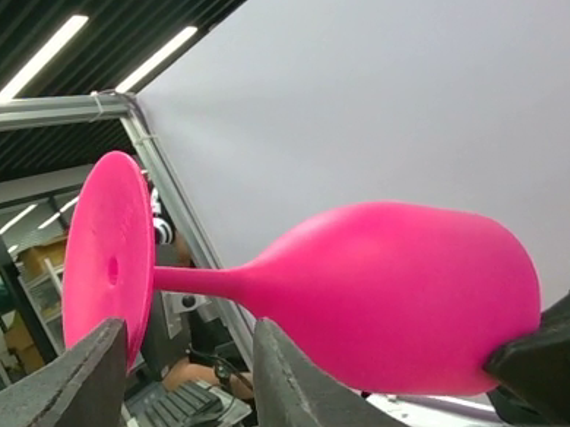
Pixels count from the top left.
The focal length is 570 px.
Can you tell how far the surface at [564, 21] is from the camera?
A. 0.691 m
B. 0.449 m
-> A.
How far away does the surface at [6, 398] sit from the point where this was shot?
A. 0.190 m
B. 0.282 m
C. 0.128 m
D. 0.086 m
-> D.
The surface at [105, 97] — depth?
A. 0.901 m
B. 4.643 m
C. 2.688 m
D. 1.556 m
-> A.
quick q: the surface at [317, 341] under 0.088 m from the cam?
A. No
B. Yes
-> A.
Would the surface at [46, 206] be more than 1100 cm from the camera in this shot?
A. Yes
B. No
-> B.
